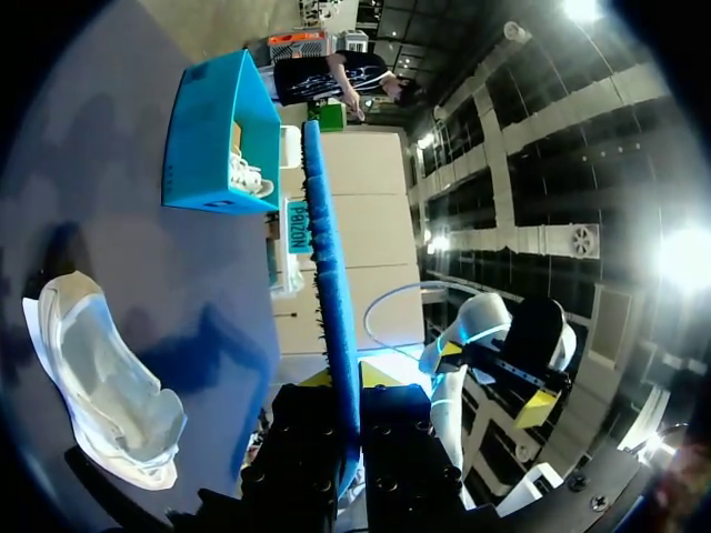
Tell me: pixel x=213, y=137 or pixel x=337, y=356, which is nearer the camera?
pixel x=337, y=356
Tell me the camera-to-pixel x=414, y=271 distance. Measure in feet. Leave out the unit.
7.7
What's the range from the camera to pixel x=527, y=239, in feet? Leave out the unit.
12.1
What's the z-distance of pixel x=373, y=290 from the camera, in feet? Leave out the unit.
7.6
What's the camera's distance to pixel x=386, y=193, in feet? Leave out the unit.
8.0
